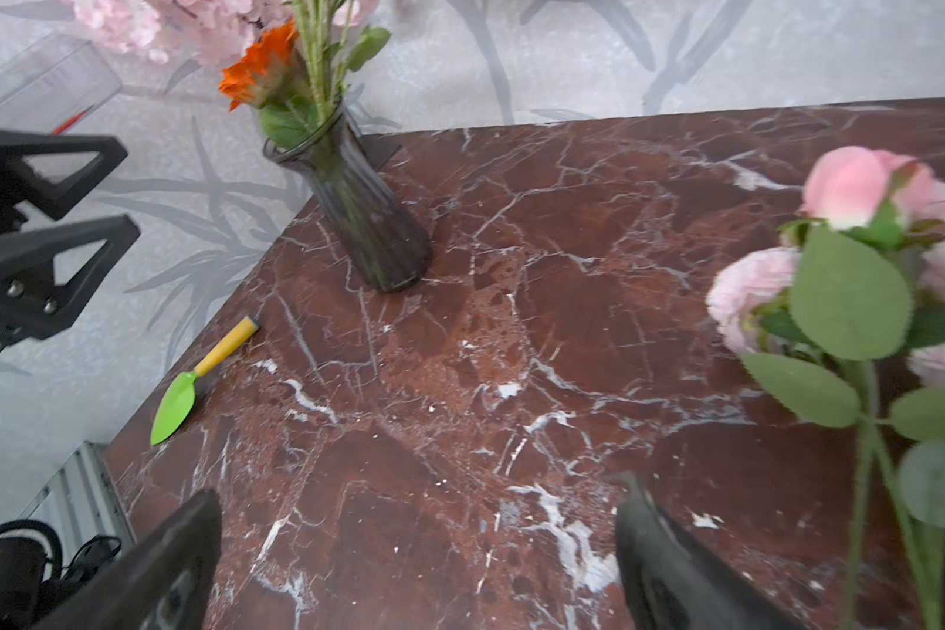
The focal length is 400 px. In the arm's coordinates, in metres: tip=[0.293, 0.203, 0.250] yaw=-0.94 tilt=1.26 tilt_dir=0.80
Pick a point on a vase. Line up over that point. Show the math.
Vase: pixel (383, 237)
Going straight down, the gripper lands at: (590, 619)
Error right in the picture ≈ -0.126 m
Error up in the picture ≈ 0.320 m
Picture right, in the arm's axes = (cos(yaw), sin(yaw)) = (cos(-0.94), sin(-0.94)) = (0.590, -0.808)
Picture up, in the arm's axes = (-sin(yaw), cos(yaw)) = (0.808, 0.590)
Move = error right · picture right + error up · picture up = -0.126 · (0.590, -0.808) + 0.320 · (0.808, 0.590) = (0.184, 0.291) m
Goal = tip + move = (0.293, 0.203) + (0.184, 0.291) = (0.477, 0.494) m
Length of the move = √(0.184² + 0.291²) = 0.344 m
Already lined up (within 0.02 m)? 0.344 ≥ 0.02, so no
